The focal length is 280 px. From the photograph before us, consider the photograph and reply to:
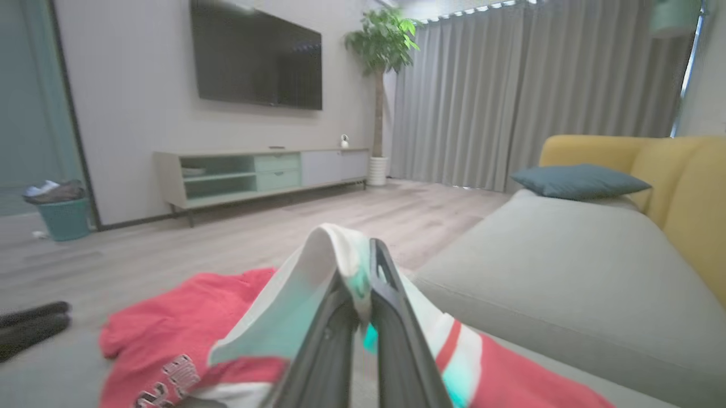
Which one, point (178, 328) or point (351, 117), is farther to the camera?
point (351, 117)

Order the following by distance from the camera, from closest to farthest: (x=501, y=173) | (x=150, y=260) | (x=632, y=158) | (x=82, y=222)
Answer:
(x=150, y=260) → (x=82, y=222) → (x=632, y=158) → (x=501, y=173)

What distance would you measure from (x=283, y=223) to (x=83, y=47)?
1537 mm

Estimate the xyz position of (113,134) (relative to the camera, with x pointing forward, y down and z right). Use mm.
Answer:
(1719, -587, -1588)

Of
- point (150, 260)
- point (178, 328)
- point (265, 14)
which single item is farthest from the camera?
point (265, 14)

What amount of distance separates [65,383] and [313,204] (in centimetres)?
233.9

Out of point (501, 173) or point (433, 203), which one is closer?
point (433, 203)

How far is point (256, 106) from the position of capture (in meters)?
2.428

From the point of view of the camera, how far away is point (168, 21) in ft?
5.905

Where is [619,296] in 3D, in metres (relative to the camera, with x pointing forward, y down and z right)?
(0.479, 0.124, 0.454)

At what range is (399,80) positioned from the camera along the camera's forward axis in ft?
12.820

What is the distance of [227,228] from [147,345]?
1787mm

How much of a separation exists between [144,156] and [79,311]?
1.269m

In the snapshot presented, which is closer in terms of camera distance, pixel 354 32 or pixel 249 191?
pixel 249 191

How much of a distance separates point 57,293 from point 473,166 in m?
3.786

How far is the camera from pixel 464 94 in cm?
344.3

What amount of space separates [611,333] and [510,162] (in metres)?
3.331

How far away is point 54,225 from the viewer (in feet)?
5.138

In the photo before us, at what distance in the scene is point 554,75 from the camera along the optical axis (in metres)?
2.865

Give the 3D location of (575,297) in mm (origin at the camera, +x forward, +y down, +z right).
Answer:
(485, 125, 374)

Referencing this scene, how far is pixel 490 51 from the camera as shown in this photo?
10.388 feet

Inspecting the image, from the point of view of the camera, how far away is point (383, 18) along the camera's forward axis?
3016 mm

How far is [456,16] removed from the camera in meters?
3.298
